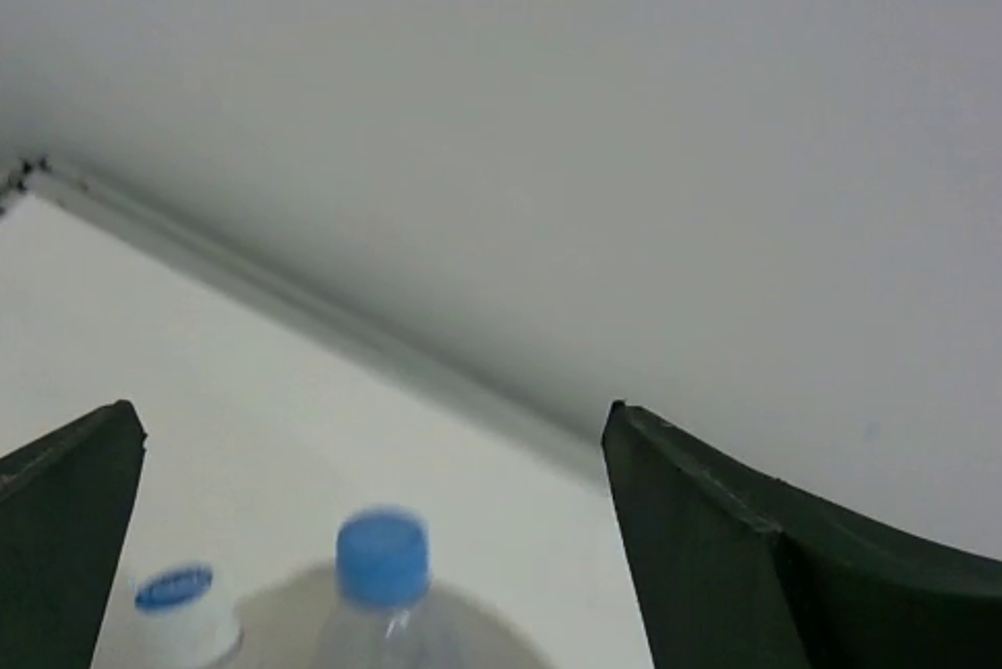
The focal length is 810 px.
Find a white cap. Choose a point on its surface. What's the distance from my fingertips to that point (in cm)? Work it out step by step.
Where the fingertips would meet: at (370, 425), depth ~ 14.9 cm
White cap: at (185, 612), depth ~ 28.1 cm
Forward = object depth - fingertip depth = 28.1 - 14.9 = 13.2 cm
Right of the fingertips ~ -7.1 cm
Down from the fingertips ~ 8.2 cm
Distance = sqrt(forward**2 + right**2 + down**2) = sqrt(13.2**2 + (-7.1)**2 + 8.2**2) = 17.1 cm
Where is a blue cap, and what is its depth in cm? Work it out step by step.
Position in the image: (384, 541)
Edges: (381, 510), (381, 605)
Span in the image = 605 - 510 = 95 px
Physical span ~ 3.3 cm
Distance from the camera = focal length * physical span / span in the image = 810 * 3.3 / 95 = 28.1 cm
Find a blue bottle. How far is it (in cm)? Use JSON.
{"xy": [373, 643], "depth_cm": 31.7}
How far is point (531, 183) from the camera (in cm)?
54.7
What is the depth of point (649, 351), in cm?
61.0
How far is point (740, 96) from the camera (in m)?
0.458
